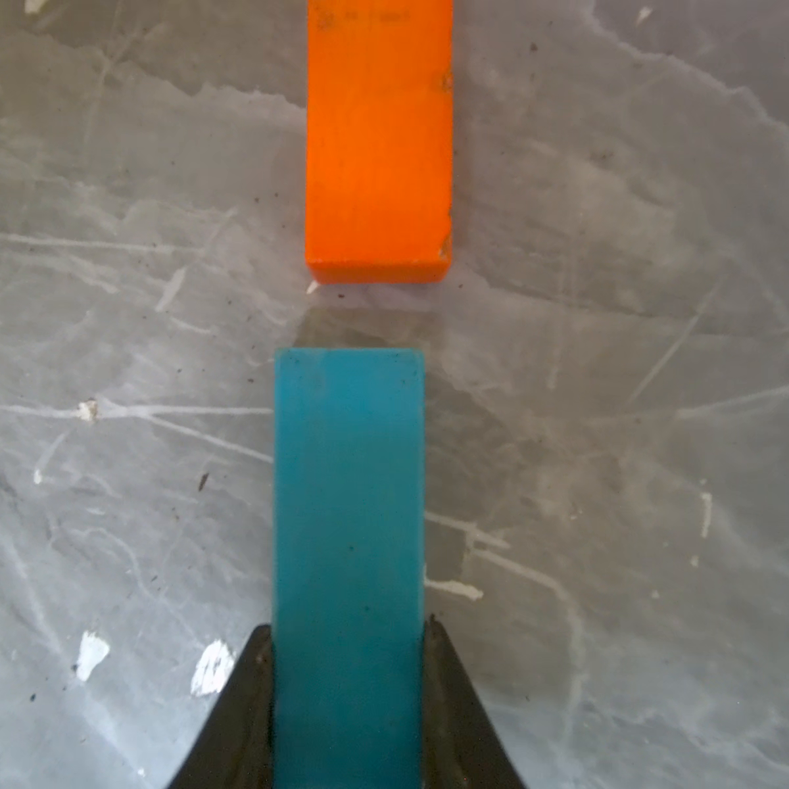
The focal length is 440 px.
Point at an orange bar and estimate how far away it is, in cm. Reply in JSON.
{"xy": [381, 45], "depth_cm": 8.5}
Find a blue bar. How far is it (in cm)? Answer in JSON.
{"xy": [376, 634], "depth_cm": 8.0}
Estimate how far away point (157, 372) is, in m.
0.10
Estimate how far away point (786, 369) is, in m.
0.09
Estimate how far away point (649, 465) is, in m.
0.10
